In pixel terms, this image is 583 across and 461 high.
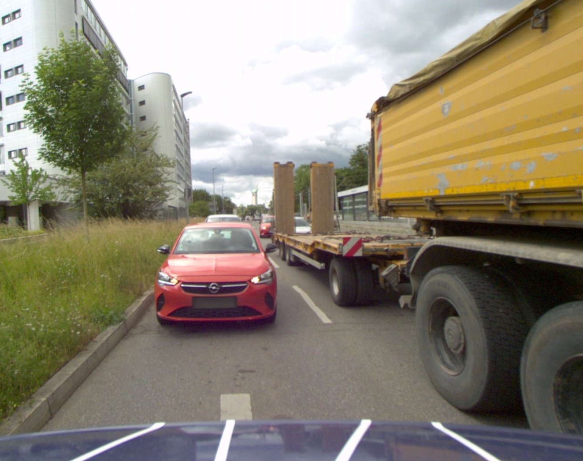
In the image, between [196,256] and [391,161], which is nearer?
[391,161]

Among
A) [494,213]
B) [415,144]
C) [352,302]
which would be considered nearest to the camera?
[494,213]

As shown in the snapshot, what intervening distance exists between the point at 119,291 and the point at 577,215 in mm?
6353

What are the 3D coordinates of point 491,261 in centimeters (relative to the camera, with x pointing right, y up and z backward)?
(143, -22, -321)

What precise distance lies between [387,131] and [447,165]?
116 cm

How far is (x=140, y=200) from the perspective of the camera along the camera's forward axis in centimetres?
1903

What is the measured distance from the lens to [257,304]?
511cm

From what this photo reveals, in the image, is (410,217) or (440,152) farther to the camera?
(410,217)

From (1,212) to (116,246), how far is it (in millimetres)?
41230

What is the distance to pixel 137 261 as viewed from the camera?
26.6 feet

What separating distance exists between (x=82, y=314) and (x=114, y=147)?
355 inches

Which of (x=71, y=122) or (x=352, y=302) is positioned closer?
(x=352, y=302)

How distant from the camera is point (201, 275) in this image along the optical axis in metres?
5.27

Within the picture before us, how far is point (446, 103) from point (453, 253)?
5.11ft

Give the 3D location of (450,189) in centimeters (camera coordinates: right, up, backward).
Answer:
(106, 29, -297)

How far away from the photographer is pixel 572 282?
2.34m

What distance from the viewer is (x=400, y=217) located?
3.87 meters

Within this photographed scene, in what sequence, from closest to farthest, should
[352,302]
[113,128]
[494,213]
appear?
1. [494,213]
2. [352,302]
3. [113,128]

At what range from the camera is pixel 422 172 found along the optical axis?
3.34 m

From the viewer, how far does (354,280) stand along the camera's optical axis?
645 cm

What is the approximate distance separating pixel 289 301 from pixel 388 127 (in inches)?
177

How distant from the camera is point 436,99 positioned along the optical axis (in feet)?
10.2

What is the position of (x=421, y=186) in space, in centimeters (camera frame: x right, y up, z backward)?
(100, 35, -337)
